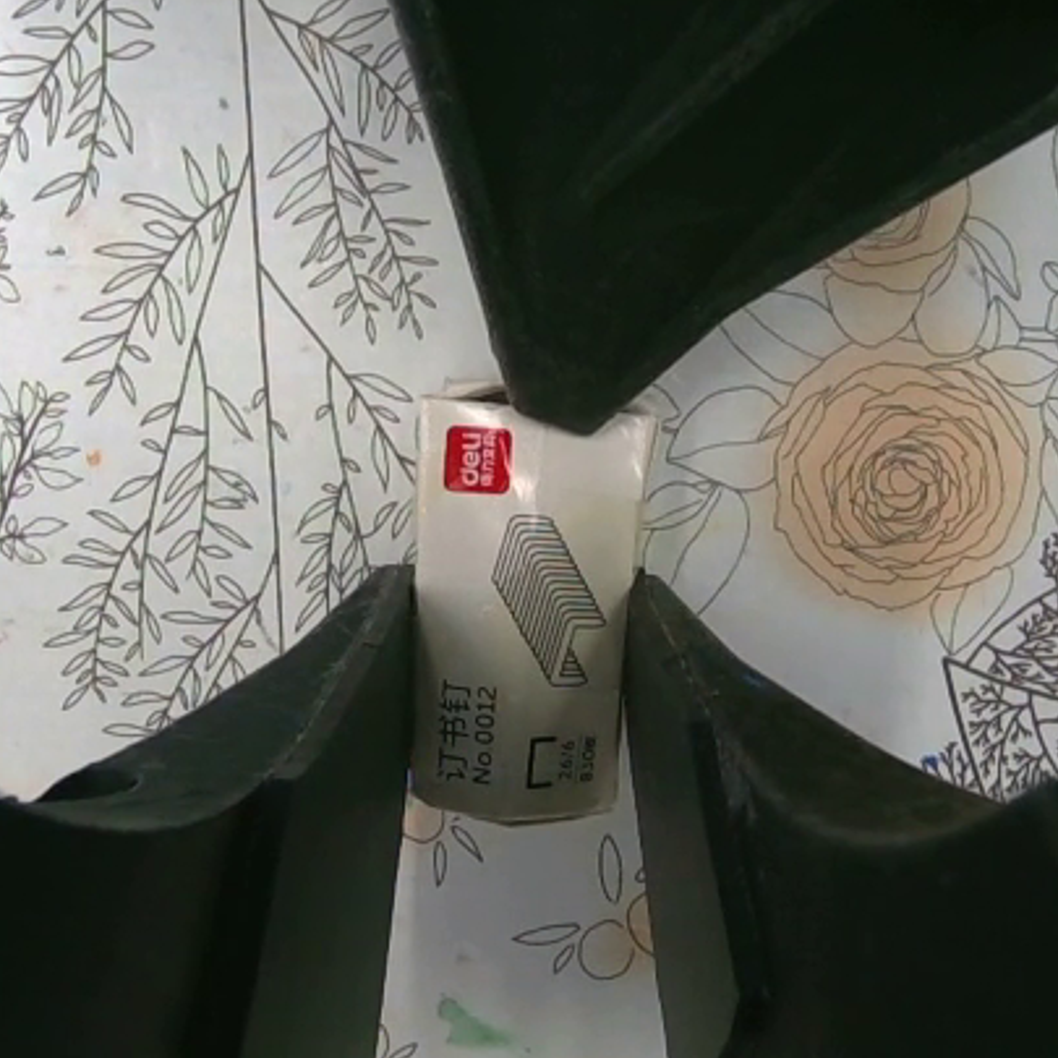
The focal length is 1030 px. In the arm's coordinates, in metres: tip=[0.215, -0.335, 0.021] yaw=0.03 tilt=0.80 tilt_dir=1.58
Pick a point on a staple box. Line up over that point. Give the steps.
Staple box: at (529, 620)
Spot straight below the gripper: (521, 593)
Error right in the picture ≈ 0.000 m
Error up in the picture ≈ 0.000 m
Picture right, in the arm's axes = (cos(yaw), sin(yaw)) = (cos(0.03), sin(0.03)) = (1.000, 0.030)
Picture up, in the arm's axes = (-sin(yaw), cos(yaw)) = (-0.030, 1.000)
Move = error right * picture right + error up * picture up = 0.000 * (1.000, 0.030) + 0.000 * (-0.030, 1.000) = (0.000, 0.000) m
New position = tip + move = (0.215, -0.335) + (0.000, 0.000) = (0.215, -0.335) m
Length of the move = sqrt(0.000^2 + 0.000^2) = 0.000 m
Lined up already (within 0.02 m)? 0.000 < 0.02, so yes
